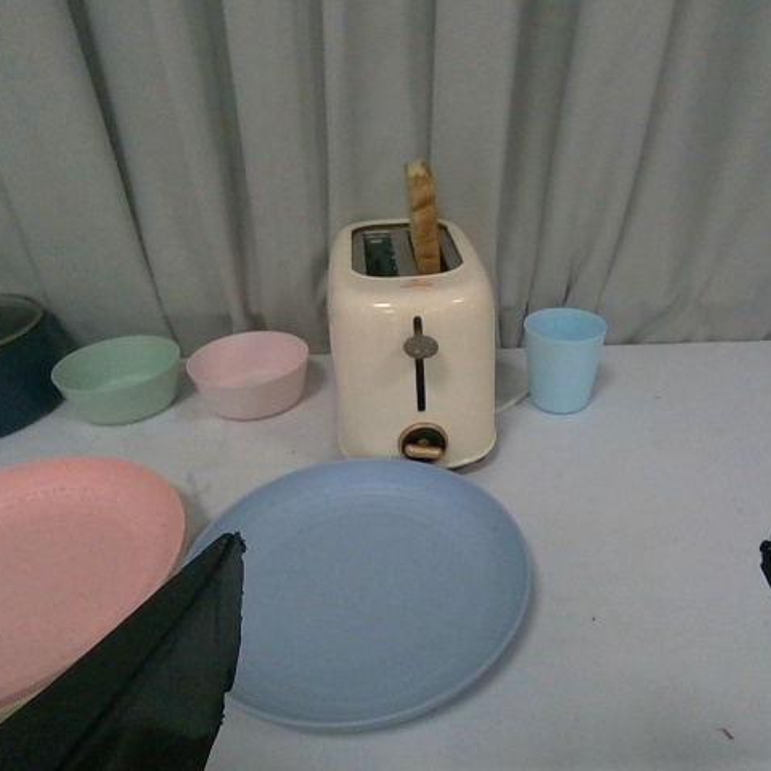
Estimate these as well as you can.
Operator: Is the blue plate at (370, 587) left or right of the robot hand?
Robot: left
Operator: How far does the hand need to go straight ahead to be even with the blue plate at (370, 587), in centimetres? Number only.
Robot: 23.3
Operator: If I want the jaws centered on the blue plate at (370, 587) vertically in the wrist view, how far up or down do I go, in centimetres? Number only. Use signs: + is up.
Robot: -26.0
